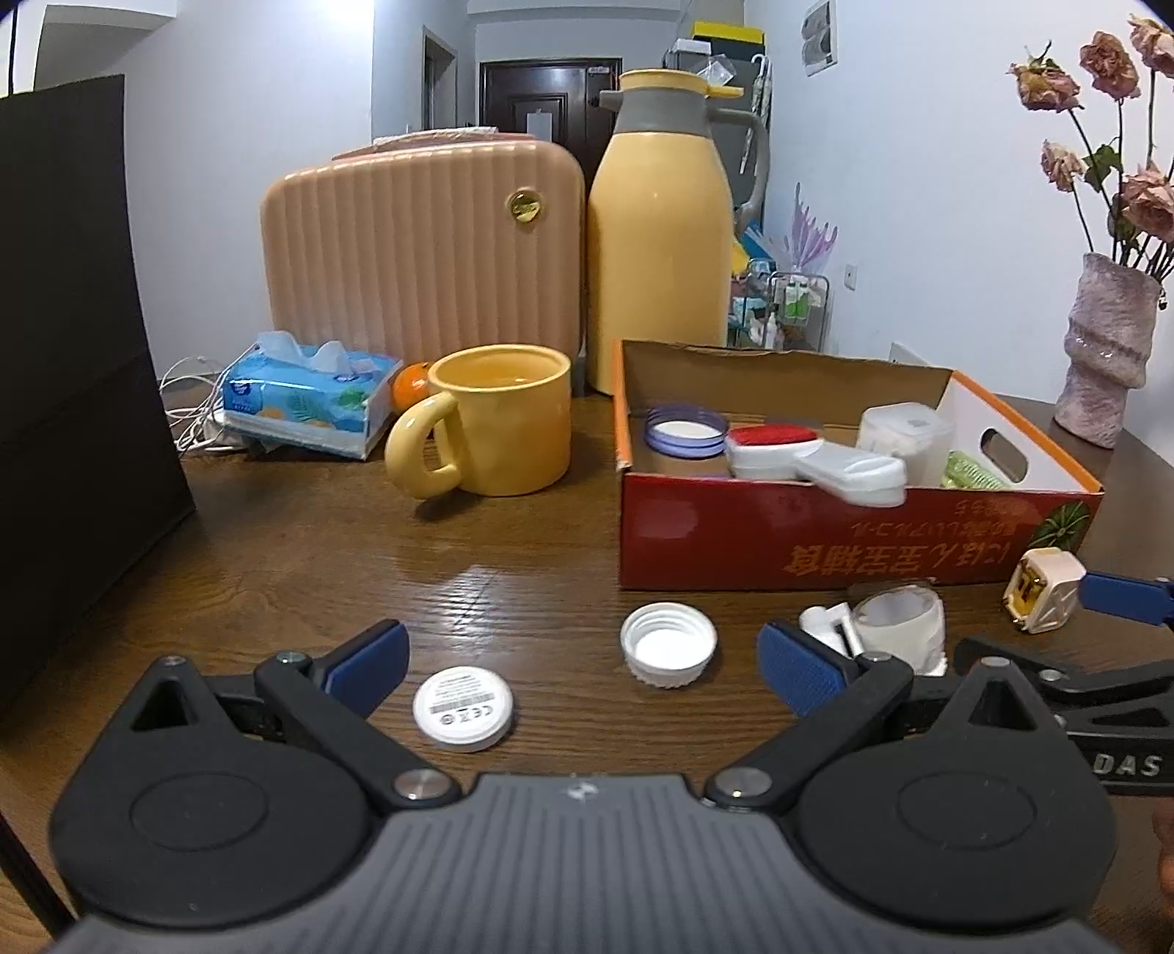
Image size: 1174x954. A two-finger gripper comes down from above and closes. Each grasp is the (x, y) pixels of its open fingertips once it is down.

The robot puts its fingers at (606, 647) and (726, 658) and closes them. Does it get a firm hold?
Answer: Yes

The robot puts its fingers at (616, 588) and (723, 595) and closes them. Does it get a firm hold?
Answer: No

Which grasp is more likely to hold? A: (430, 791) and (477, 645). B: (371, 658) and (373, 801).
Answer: A

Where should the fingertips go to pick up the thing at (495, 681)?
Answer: [[393, 728], [537, 696]]

